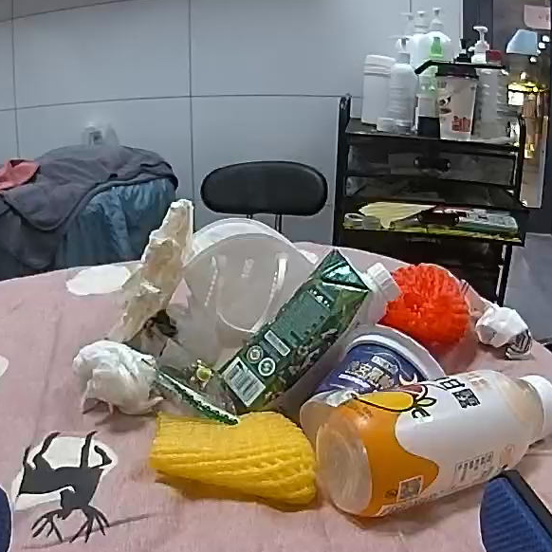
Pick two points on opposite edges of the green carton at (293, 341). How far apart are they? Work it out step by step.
Real size ≈ 4.1 cm
Edges: (271, 320), (315, 362)
Size in pixels = √((315 − 271)² + (362 − 320)²) = 61 px
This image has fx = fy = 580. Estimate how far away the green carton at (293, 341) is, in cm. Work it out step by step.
Distance = focal length × real size ÷ size in pixels = 580 × 4.1 ÷ 61 = 39.0 cm
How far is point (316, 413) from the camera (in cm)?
30.9
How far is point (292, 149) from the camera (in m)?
1.525
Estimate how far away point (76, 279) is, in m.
0.606
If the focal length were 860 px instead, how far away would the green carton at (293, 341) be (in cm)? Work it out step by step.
Distance = focal length × real size ÷ size in pixels = 860 × 4.1 ÷ 61 = 57.8 cm
